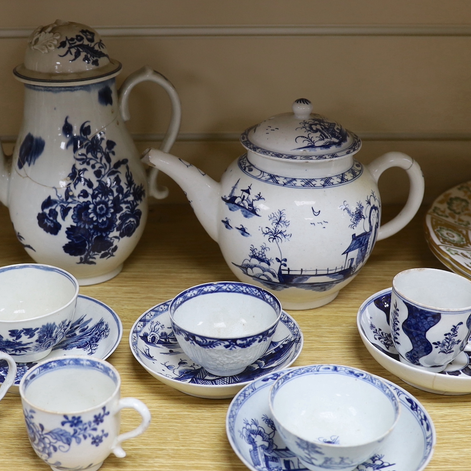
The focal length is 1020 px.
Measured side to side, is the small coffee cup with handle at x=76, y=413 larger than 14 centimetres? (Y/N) N.
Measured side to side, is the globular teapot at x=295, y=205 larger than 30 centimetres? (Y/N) N.
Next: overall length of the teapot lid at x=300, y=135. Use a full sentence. The maximum extent of the teapot lid at x=300, y=135 is roughly 8.4 centimetres.
